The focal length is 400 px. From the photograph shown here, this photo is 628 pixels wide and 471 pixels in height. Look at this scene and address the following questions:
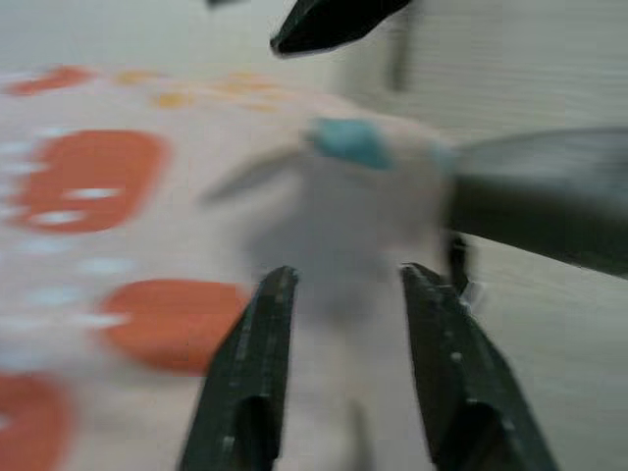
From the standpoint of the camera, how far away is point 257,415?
0.229 ft

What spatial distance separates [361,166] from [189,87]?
12.4 cm

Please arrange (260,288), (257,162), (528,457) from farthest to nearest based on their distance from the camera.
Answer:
1. (257,162)
2. (260,288)
3. (528,457)

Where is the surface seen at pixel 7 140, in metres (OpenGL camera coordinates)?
(-0.157, 0.048, -0.200)

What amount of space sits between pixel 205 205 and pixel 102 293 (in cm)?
5.6

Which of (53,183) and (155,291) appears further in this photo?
(53,183)

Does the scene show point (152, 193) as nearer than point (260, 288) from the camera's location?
No

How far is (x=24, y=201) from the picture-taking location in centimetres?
17.2

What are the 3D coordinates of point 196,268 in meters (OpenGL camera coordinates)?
(-0.047, -0.013, -0.156)

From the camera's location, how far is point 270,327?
0.08 m

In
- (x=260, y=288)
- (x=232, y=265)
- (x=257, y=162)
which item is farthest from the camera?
(x=257, y=162)

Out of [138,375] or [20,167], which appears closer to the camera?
[138,375]

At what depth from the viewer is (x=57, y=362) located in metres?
0.13

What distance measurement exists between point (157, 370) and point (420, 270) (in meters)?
0.09

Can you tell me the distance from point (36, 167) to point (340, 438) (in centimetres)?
18.1

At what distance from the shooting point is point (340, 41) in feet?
0.48

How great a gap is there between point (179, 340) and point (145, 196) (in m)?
0.07

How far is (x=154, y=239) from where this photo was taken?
0.16 metres

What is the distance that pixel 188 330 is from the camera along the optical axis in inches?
5.36

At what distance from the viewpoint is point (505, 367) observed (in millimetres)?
71

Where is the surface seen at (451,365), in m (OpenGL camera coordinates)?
(0.024, -0.024, -0.072)

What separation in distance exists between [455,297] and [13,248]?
166mm

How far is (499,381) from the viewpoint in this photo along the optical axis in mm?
68
